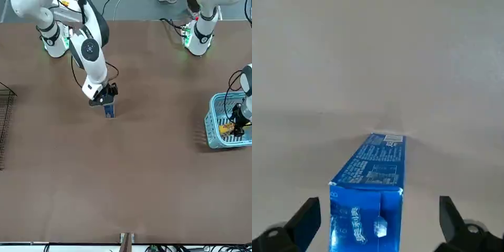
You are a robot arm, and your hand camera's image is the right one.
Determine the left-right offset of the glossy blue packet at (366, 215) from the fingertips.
left 10 mm
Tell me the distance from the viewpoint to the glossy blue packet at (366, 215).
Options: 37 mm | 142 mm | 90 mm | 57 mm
142 mm
